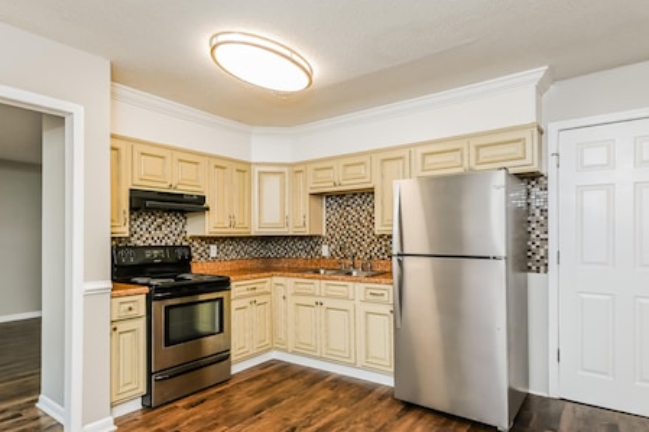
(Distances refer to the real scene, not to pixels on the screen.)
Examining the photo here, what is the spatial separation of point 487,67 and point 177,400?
339 centimetres

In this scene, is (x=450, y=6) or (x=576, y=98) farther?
(x=576, y=98)

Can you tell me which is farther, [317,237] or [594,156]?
[317,237]

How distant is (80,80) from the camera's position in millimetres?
2545

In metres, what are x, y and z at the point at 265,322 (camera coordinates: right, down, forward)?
(-0.61, 1.09, 3.99)

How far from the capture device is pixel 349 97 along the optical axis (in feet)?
11.7

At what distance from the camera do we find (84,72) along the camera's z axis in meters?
2.57

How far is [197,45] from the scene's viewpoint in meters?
2.54

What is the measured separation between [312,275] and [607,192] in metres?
2.43

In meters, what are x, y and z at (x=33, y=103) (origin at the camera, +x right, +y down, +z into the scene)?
(-1.70, -0.65, 2.28)

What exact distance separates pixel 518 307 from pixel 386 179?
1524mm

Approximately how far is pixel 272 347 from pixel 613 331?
9.53 feet

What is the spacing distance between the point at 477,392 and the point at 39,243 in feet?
21.9

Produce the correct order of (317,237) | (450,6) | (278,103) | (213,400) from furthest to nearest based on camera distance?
(317,237) > (278,103) > (213,400) > (450,6)

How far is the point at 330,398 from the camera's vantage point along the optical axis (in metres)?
3.16

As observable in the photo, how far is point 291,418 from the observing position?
2.78 metres

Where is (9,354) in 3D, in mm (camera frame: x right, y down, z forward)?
(-3488, 1534, 4149)

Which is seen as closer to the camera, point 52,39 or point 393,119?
point 52,39

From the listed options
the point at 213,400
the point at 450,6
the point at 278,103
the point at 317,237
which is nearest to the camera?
the point at 450,6

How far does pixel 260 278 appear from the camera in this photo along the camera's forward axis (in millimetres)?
3946

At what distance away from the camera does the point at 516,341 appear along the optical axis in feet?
9.60

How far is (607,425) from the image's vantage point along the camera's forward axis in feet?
9.21

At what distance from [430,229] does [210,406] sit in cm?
211
